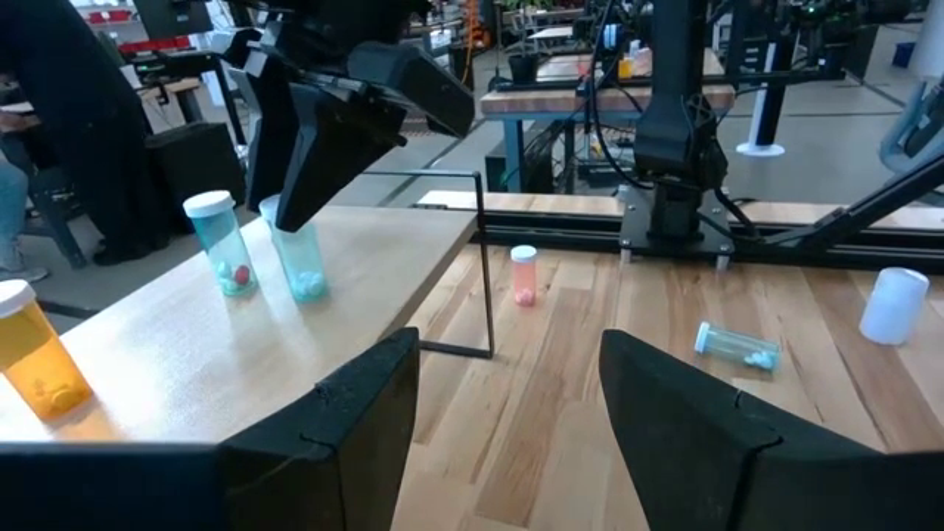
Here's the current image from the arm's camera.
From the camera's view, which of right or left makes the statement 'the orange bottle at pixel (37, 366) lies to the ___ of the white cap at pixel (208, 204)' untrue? right
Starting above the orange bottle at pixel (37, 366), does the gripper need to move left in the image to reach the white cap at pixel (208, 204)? no
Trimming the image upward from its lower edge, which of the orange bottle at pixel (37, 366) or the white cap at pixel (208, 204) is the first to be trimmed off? the orange bottle
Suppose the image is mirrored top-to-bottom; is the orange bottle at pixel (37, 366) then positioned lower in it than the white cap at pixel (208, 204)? no
